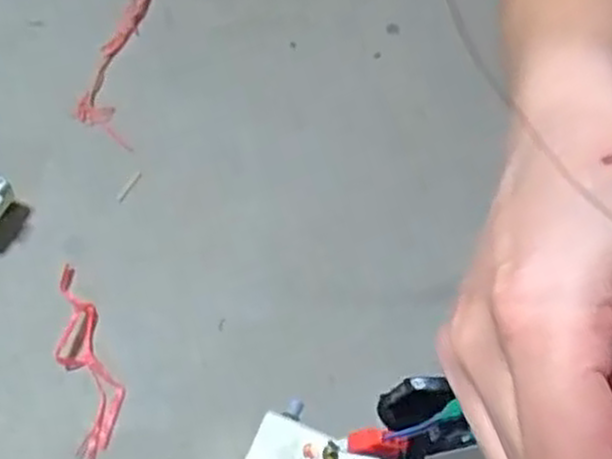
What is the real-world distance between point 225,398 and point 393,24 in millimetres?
605

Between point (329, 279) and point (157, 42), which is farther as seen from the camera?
point (157, 42)

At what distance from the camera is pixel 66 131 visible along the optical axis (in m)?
0.991

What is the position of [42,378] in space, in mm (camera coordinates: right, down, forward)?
(-292, 165, 816)

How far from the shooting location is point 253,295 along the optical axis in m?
0.903

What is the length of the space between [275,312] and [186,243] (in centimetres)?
14.0

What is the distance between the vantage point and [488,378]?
0.571 ft

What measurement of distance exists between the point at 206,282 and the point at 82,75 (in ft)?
1.598

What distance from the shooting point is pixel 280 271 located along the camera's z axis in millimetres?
928

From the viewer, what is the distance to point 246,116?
106.5 centimetres

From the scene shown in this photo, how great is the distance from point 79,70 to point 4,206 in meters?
0.374

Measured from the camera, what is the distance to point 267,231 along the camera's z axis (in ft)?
3.120

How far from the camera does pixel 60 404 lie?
0.807 meters

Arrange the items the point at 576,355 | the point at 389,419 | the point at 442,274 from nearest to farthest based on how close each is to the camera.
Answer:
the point at 576,355 < the point at 389,419 < the point at 442,274

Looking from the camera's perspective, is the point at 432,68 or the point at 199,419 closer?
the point at 199,419

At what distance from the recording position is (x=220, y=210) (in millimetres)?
977

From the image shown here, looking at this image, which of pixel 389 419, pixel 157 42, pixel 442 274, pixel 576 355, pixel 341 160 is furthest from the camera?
pixel 157 42

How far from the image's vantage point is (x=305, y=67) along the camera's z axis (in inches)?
43.98

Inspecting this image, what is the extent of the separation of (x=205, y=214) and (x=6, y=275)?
0.843 ft

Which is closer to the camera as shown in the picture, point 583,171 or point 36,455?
point 583,171

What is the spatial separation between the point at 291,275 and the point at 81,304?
0.252m

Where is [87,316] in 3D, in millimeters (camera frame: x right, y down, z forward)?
(-252, 100, 859)

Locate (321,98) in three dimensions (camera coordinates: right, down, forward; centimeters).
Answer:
(1.9, -18.1, 108.7)
